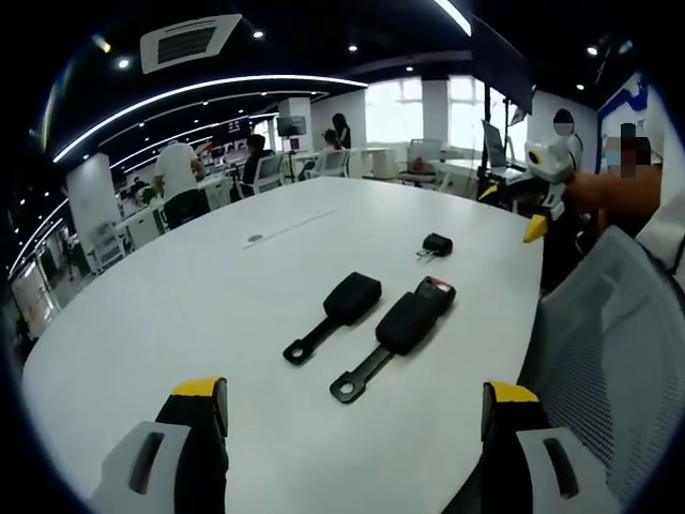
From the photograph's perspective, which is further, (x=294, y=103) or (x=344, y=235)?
(x=294, y=103)

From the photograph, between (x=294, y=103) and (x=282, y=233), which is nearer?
(x=282, y=233)

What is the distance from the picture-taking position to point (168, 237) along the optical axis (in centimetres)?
63.5

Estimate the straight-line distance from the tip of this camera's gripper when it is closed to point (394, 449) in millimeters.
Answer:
105

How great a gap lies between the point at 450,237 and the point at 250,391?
0.480 metres

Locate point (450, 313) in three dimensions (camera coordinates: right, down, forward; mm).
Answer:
(134, 55, 286)

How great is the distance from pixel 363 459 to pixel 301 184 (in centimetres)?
109.7

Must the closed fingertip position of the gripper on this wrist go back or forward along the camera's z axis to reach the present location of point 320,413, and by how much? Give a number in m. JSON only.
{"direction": "forward", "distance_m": 0.069}

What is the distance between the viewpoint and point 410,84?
341.3cm

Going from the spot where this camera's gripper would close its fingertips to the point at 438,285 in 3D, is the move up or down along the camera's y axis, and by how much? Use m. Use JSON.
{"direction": "up", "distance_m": 0.042}

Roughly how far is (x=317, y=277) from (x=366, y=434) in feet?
0.844

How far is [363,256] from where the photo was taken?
42.1 cm

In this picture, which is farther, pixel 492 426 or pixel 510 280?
pixel 510 280

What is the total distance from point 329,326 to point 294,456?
16.4 cm

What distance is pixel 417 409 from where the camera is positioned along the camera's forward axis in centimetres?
18.2

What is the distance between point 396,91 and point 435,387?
213.11 inches

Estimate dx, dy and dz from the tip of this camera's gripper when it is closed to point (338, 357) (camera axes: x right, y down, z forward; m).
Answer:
(-0.018, 0.035, 0.126)

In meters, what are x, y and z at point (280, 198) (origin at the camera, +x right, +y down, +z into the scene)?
(-0.282, -0.297, 0.837)

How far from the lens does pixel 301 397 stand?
19.8 centimetres

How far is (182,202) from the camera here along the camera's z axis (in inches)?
68.11

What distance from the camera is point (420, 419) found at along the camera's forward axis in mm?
173

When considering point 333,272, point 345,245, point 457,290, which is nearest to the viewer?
point 457,290

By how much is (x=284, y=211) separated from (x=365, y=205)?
26.0cm

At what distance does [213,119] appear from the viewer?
448.8 centimetres

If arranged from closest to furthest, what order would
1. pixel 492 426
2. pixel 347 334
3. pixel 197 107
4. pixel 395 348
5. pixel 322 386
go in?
pixel 492 426, pixel 322 386, pixel 395 348, pixel 347 334, pixel 197 107

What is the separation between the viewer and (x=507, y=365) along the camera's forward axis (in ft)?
0.668

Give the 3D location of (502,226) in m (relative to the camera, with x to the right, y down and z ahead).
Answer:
(0.429, -0.133, 0.533)
